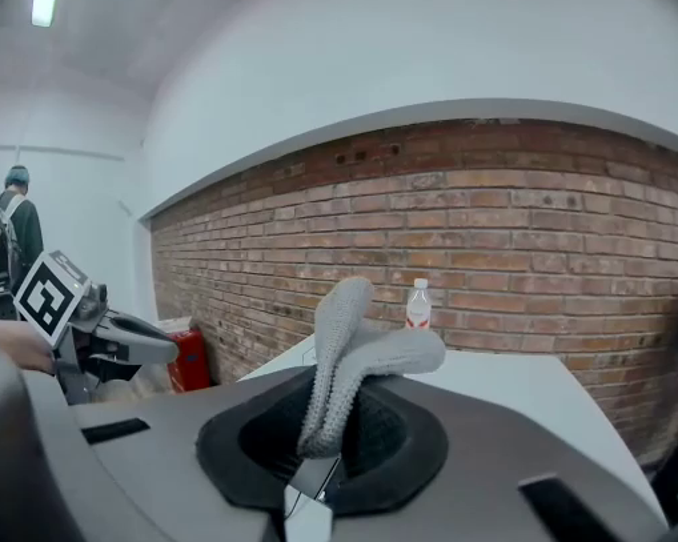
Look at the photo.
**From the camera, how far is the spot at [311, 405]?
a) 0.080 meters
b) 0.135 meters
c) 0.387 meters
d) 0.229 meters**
a

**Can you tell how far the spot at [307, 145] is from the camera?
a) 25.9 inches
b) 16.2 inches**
a

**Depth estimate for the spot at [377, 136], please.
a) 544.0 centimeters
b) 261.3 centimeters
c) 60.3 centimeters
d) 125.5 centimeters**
c

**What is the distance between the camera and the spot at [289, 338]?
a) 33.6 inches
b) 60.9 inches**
a

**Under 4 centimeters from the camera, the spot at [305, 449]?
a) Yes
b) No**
b

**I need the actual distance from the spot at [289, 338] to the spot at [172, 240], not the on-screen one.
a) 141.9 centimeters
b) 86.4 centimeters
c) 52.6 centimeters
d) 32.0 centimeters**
a

